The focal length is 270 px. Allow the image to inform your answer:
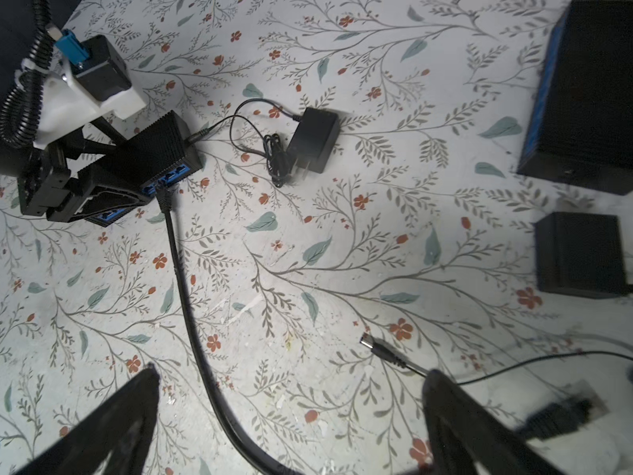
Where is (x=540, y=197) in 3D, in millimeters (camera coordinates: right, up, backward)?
(174, 29, -227)

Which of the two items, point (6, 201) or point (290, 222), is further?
point (6, 201)

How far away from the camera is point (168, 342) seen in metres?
0.246

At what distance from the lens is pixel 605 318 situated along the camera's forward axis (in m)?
0.199

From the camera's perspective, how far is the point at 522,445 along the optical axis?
6.9cm

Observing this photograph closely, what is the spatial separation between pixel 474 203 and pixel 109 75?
12.17 inches

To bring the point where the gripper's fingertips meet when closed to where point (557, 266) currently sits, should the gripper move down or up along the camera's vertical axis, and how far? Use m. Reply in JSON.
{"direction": "up", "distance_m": 0.031}

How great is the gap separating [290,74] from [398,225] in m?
0.208

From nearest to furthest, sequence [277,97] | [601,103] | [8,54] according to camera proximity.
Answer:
[601,103] < [277,97] < [8,54]

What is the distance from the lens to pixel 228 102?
315 millimetres

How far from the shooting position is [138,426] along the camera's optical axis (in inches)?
3.00

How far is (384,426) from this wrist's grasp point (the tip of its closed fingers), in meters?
0.145

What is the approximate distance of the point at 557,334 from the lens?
200 millimetres

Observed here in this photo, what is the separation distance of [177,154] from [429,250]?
10.30 inches

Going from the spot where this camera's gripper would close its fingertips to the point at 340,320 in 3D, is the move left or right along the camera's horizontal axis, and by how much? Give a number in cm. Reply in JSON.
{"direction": "right", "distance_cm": 2.9}

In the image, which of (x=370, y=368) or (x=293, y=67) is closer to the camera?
(x=370, y=368)

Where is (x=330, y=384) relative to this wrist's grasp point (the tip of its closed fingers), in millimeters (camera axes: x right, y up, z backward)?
(21, -59, -119)

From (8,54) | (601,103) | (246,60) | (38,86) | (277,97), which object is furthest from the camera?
(8,54)

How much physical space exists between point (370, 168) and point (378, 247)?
73 mm

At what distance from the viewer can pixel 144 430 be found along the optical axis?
0.262ft

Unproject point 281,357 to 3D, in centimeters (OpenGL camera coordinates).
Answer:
(-3.1, -9.5, -22.6)

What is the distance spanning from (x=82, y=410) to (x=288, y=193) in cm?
28.4

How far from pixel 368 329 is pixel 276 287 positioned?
0.085m

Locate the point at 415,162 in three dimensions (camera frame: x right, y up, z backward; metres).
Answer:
(0.089, 0.064, -0.252)

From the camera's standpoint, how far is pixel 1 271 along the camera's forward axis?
31.3 centimetres

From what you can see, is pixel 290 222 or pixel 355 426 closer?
pixel 355 426

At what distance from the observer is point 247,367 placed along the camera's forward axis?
0.228 meters
